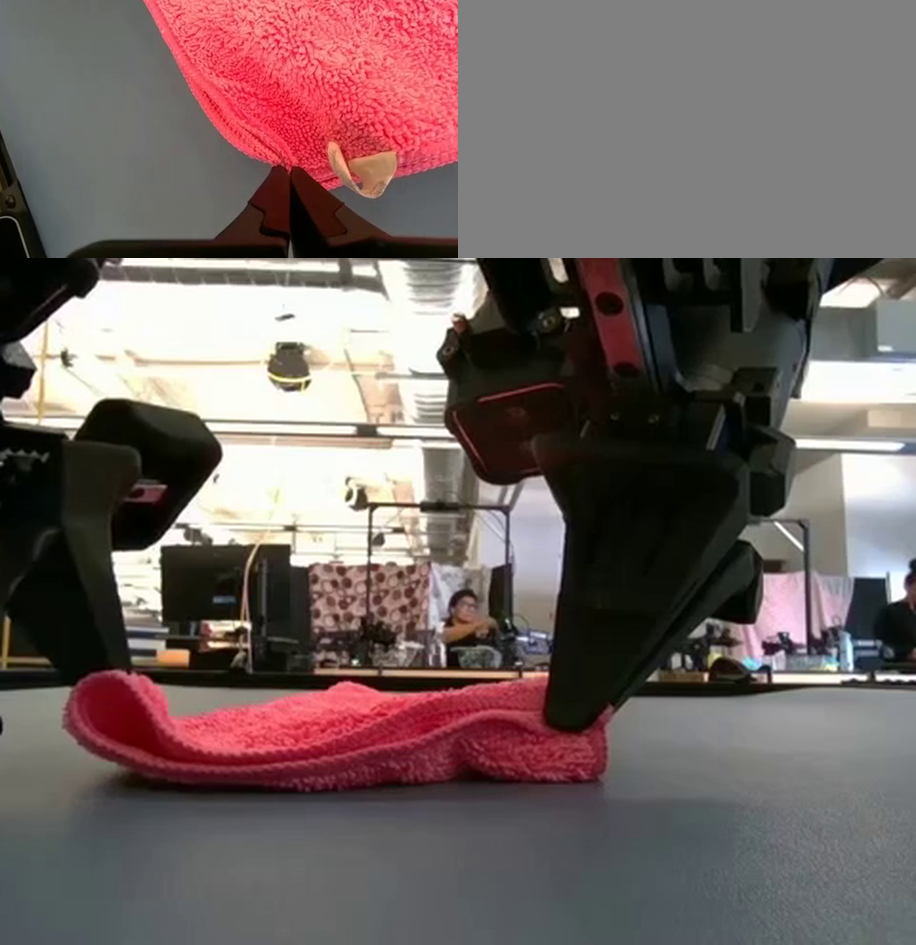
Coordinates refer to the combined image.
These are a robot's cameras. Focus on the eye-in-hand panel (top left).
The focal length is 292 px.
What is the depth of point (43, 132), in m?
0.178
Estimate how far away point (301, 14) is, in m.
0.121
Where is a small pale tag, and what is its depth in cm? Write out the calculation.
Pixel: (362, 170)
Endpoints: (332, 167), (392, 176)
Size in the image = sqrt((392 - 332)^2 + (176 - 167)^2) = 61 px
Real size ≈ 2.2 cm
Depth = focal length * real size / size in the image = 292 * 2.2 / 61 = 10.5 cm
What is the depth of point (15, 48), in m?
0.185
